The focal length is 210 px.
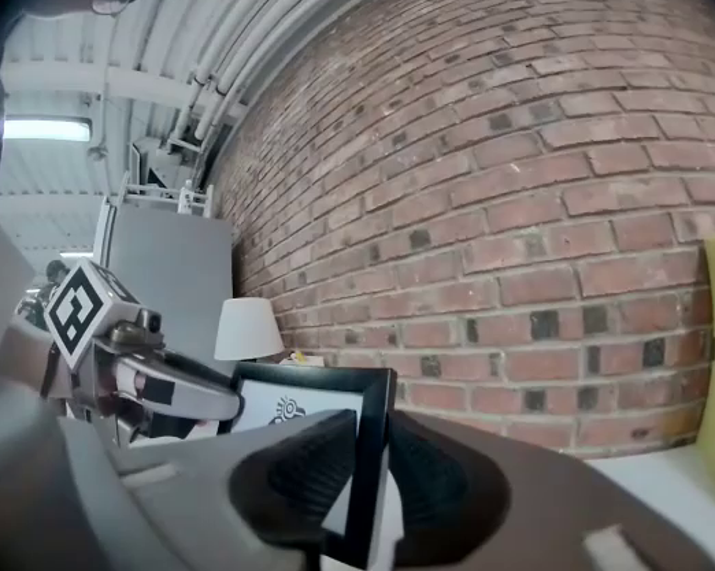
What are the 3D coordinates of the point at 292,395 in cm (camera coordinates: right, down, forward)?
(-4.4, 7.2, 12.4)

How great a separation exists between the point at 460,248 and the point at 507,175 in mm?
146

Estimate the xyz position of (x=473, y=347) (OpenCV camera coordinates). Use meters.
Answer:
(0.188, 0.098, 0.297)

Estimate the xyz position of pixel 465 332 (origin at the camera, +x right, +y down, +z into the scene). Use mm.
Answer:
(177, 74, 308)

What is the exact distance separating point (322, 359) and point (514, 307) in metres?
0.44

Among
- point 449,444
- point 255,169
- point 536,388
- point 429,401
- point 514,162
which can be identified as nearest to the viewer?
point 449,444

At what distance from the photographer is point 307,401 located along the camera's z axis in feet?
0.39

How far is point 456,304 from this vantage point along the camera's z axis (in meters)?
0.32

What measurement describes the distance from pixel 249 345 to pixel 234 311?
10.8 centimetres

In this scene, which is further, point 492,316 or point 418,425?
point 492,316

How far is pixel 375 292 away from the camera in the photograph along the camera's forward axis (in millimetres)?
431

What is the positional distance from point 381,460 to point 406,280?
325 mm

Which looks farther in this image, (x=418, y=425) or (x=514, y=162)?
(x=514, y=162)

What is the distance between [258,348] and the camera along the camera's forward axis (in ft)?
1.72

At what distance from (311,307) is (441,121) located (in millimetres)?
537

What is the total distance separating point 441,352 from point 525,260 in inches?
8.01

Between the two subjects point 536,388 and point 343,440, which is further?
point 536,388

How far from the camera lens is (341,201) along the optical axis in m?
0.51

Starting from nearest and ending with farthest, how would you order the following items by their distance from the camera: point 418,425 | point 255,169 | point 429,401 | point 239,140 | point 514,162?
point 418,425 < point 514,162 < point 429,401 < point 255,169 < point 239,140

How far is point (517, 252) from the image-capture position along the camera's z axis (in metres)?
0.26

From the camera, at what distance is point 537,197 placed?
9.54 inches

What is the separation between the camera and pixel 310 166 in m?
0.61

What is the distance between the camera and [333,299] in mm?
514
